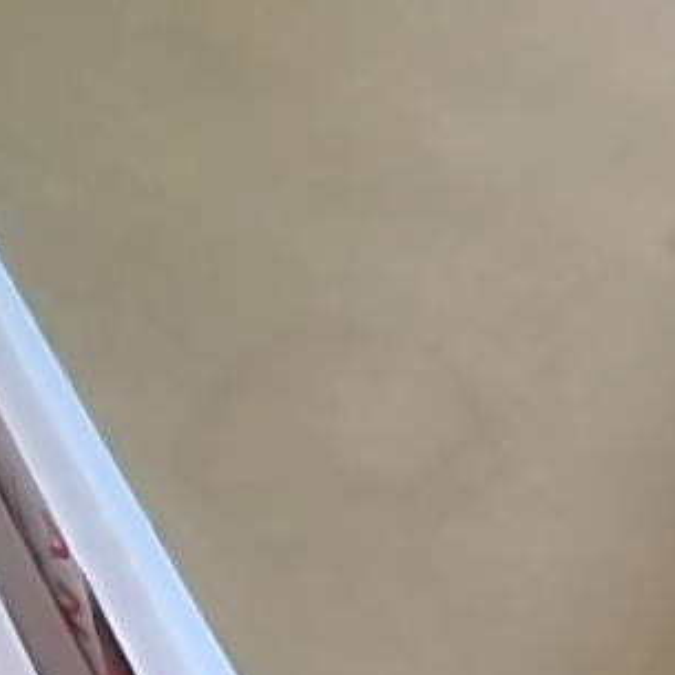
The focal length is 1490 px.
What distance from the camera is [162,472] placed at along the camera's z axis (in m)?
0.622

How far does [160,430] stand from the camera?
637 mm

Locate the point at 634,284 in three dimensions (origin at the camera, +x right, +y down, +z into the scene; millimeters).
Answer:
(141, -25, 726)

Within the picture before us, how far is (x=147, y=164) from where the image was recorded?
773 millimetres

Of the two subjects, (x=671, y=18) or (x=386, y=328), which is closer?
(x=386, y=328)

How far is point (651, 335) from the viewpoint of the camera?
70.7 cm

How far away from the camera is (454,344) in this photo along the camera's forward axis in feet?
2.277

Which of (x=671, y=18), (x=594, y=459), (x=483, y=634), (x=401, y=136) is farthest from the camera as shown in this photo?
(x=671, y=18)

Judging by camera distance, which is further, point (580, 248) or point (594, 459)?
point (580, 248)

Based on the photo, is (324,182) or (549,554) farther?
(324,182)

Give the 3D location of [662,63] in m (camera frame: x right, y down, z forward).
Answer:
(0.183, -0.155, 0.866)

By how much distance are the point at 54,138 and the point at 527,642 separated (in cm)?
36.7

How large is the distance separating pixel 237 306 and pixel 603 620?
0.729 feet

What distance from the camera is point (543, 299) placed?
0.717 metres

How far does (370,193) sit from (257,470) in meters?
0.202

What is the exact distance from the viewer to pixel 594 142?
814mm

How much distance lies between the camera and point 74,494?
525 mm

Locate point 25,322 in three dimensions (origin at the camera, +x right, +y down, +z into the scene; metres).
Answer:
(-0.129, -0.006, 0.608)

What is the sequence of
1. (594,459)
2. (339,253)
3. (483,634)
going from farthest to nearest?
1. (339,253)
2. (594,459)
3. (483,634)

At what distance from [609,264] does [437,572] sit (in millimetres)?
206

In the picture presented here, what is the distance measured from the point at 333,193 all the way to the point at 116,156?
0.115 metres

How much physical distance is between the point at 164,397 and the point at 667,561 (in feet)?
0.738

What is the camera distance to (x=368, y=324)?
2.303ft
